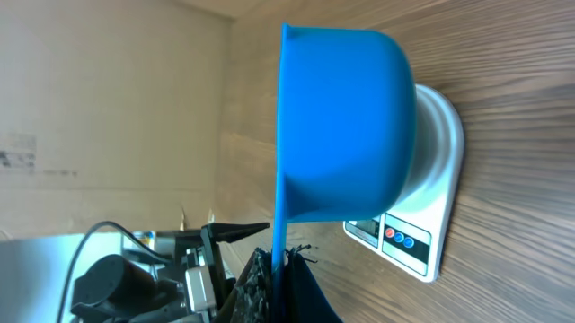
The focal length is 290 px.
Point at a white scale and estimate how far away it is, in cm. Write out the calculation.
Location: (404, 233)
Edge pixels: (385, 258), (459, 118)
Apparent span = √((459 − 385)² + (258 − 118)²) = 158 px
Real span ≈ 19.2 cm
Distance from the camera = focal length × real span ÷ apparent span = 290 × 19.2 ÷ 158 = 35.2 cm
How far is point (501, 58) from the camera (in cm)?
28.0
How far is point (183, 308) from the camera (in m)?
0.35
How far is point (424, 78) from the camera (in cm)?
35.3
